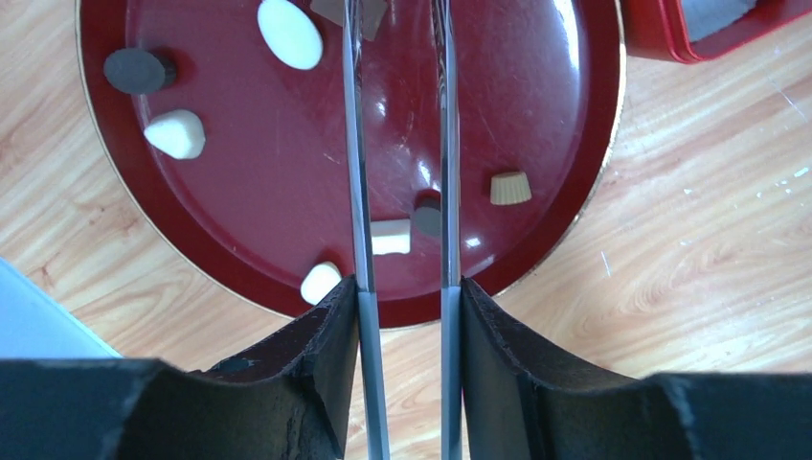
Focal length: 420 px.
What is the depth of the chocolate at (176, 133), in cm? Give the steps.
Actual size: about 3.0 cm
Edges: (165, 153), (190, 111)
Size in pixels = sqrt((190 - 165)^2 + (153 - 111)^2) = 49 px
Distance from the camera = focal length * actual size / size in pixels = 420 * 3.0 / 49 = 25.7 cm
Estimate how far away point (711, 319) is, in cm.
32.0
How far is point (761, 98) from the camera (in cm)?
24.8
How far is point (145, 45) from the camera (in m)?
0.244
